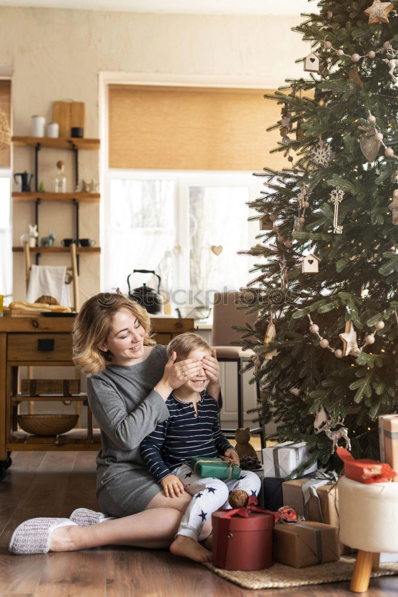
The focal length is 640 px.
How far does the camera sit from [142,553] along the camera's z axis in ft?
6.41

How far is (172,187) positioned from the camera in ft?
17.1

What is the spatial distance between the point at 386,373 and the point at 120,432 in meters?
0.85

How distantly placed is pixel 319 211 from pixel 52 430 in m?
1.67

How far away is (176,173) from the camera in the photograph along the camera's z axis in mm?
5207

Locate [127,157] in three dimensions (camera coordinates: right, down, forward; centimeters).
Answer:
(-57, -114, 513)

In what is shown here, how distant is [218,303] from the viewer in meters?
4.17

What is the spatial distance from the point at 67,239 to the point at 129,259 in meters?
0.57

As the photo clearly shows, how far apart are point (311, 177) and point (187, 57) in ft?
10.4

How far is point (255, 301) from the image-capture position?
2.42 metres

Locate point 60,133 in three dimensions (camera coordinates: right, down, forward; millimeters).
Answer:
(-1043, -1243, 4801)

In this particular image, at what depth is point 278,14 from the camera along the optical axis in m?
4.93

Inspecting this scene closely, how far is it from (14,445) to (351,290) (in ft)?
5.67

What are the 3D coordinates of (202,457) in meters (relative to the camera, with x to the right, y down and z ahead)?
(0.01, 0.51, 2.05)

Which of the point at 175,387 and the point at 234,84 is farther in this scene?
the point at 234,84

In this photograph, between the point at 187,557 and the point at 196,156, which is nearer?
the point at 187,557

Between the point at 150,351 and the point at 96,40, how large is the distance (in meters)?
3.39

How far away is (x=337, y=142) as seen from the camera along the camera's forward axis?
7.22 ft

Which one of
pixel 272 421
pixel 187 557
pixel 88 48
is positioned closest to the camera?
pixel 187 557

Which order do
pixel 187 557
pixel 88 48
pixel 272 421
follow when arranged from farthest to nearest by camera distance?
pixel 88 48 → pixel 272 421 → pixel 187 557

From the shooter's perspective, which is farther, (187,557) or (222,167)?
(222,167)

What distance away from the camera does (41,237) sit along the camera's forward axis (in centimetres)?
484

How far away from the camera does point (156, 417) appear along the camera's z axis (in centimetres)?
202
